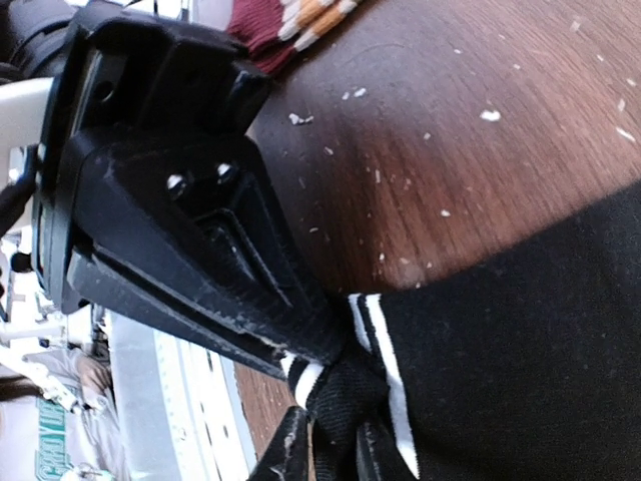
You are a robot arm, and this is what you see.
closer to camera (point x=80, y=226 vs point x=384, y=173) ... point x=80, y=226
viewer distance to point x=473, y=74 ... 3.1 inches
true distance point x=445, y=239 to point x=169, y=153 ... 2.9 inches
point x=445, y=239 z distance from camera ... 3.3 inches
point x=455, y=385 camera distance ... 2.9 inches
